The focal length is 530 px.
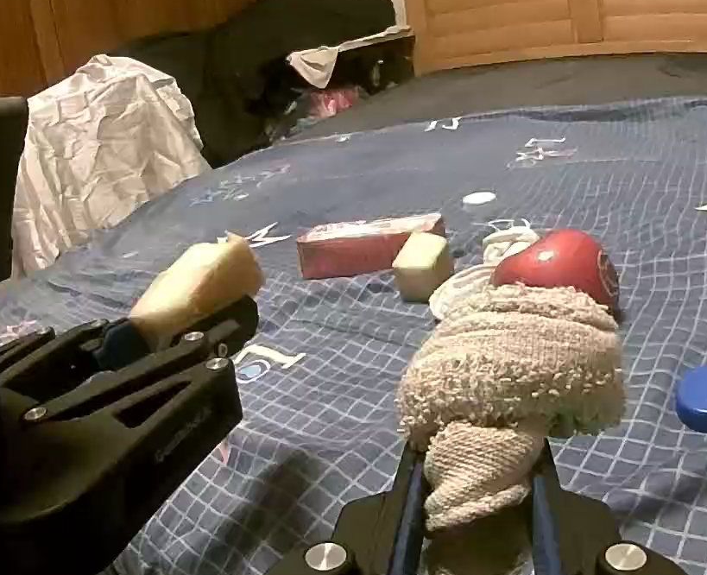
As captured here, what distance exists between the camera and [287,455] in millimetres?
265

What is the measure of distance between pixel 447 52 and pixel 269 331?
1.91 meters

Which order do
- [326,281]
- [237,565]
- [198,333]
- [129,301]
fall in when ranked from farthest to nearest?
[129,301]
[326,281]
[237,565]
[198,333]

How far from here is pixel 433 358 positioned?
0.11 metres

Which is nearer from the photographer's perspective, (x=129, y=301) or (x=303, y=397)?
(x=303, y=397)

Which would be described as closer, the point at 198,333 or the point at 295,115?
the point at 198,333

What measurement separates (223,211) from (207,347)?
0.75 metres

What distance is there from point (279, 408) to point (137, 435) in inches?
8.60

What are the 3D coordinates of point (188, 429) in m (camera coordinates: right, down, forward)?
(-0.043, 0.034, 0.127)

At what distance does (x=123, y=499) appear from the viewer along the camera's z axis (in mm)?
104

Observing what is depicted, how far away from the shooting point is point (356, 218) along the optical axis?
655 millimetres

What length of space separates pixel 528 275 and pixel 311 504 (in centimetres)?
18.0

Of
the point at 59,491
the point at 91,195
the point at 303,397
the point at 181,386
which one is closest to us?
the point at 59,491

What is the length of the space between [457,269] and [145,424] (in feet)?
1.15

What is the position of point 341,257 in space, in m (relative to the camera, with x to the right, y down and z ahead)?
(-0.011, -0.027, 0.487)

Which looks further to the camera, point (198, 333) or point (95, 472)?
point (198, 333)

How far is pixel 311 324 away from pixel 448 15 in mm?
1937

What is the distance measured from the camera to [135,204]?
1.52 m

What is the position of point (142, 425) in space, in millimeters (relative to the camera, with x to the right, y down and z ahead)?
(-52, 31, 118)

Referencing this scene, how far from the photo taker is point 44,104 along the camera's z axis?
1.35 m

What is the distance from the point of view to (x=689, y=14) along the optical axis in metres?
1.36

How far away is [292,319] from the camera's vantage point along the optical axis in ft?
1.43

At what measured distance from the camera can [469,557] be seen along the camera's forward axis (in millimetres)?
97
